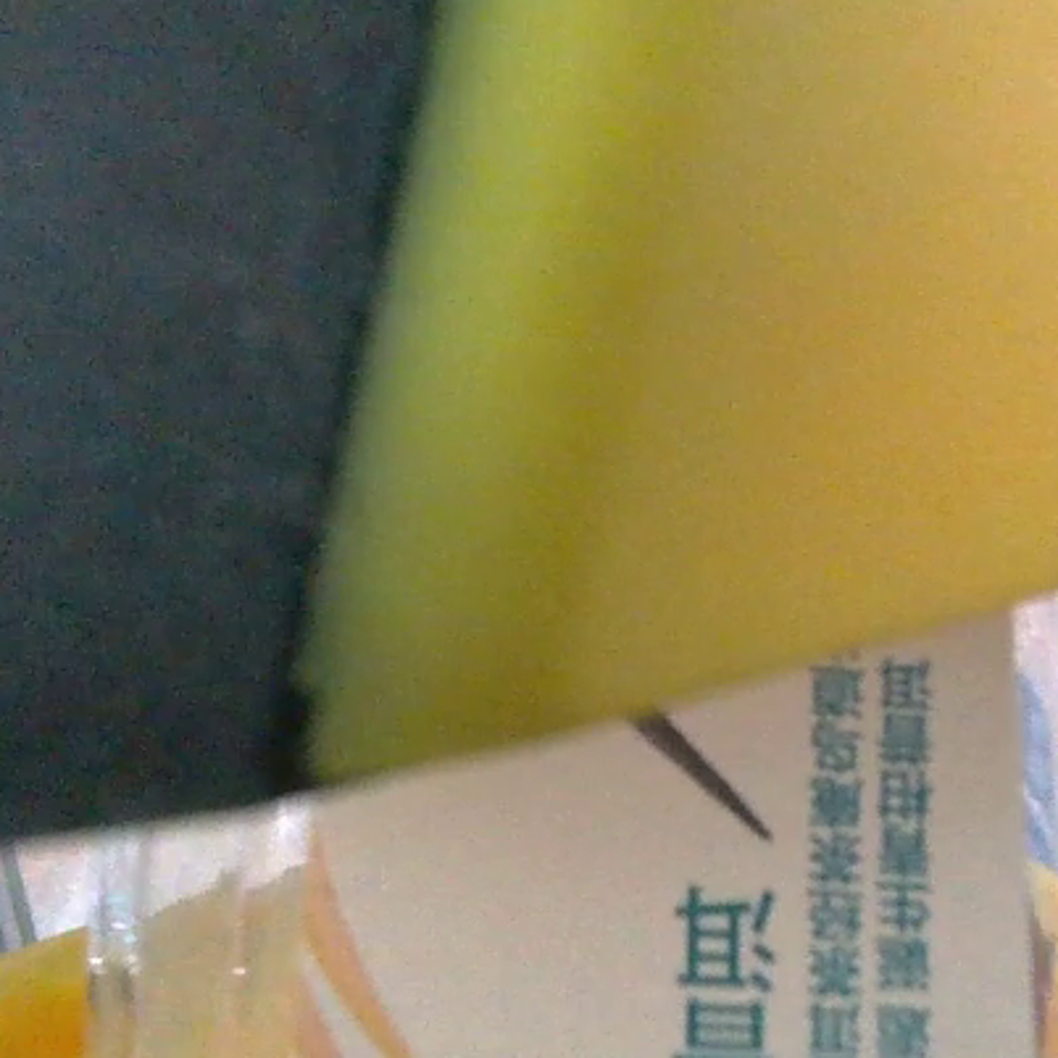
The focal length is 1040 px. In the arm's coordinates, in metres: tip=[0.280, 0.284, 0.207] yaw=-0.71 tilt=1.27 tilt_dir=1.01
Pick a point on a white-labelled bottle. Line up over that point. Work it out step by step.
White-labelled bottle: at (682, 925)
Where the gripper would land: below the image
Offset right in the image ~ 0.015 m
Offset up in the image ~ -0.014 m (measured parallel to the ground, though from here the point appears above the landing spot)
Image right, in the arm's axes = (cos(yaw), sin(yaw)) = (cos(-0.71), sin(-0.71)) = (0.758, -0.652)
Image up, in the arm's axes = (-sin(yaw), cos(yaw)) = (0.652, 0.758)
Move = offset right * image right + offset up * image up = 0.015 * (0.758, -0.652) + (-0.014) * (0.652, 0.758) = (0.002, -0.020) m
New position = tip + move = (0.280, 0.284) + (0.002, -0.020) = (0.282, 0.264) m
Length of the move = sqrt(0.002**2 + (-0.020)**2) = 0.02010 m
Lined up to begin with (within 0.02 m)? 0.02010 >= 0.02, so no
